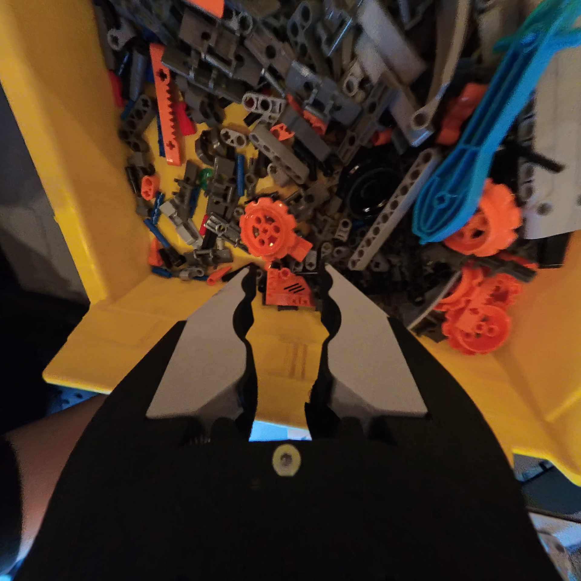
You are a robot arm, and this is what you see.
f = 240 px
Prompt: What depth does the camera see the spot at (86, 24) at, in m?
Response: 0.119

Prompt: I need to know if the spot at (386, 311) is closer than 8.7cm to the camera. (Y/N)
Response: N

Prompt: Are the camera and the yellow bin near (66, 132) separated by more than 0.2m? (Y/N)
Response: N

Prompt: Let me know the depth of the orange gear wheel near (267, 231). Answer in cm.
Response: 15.1

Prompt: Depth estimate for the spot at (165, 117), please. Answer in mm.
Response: 137

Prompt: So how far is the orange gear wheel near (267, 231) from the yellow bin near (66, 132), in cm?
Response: 11.0

